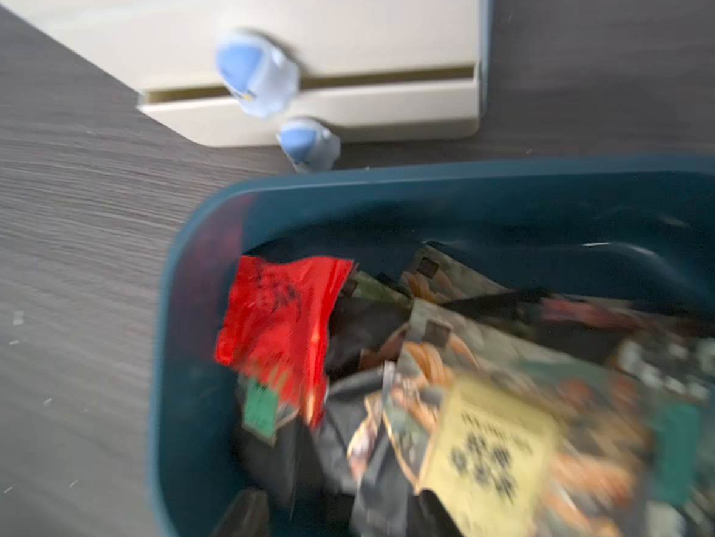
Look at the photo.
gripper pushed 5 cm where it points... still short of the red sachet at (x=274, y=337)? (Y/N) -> Y.
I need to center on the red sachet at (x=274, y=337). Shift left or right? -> left
